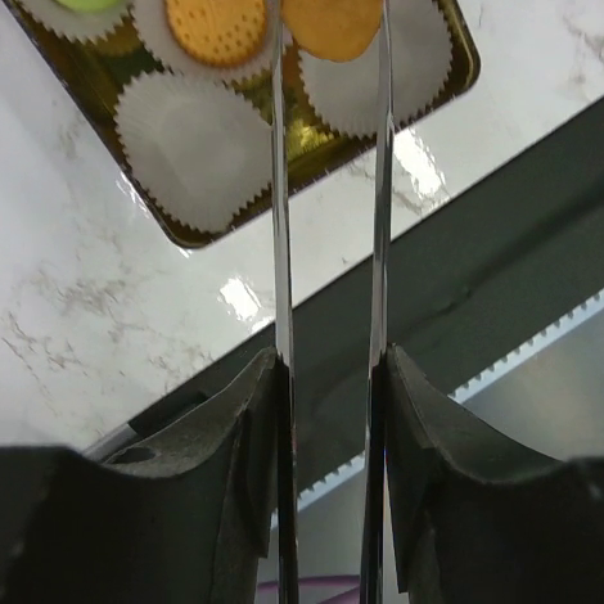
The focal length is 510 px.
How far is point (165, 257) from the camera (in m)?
0.293
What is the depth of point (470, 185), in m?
0.309
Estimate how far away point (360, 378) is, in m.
0.336
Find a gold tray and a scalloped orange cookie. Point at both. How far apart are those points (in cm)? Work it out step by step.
Gold tray: at (93, 71), depth: about 25.9 cm
Scalloped orange cookie: at (216, 22), depth: about 24.2 cm
Difference across the image: about 7.0 cm
Depth difference = 25.9 - 24.2 = 1.7 cm
Straight-line distance = sqrt(difference across the image^2 + depth difference^2) = sqrt(7.0^2 + 1.7^2) = 7.2 cm
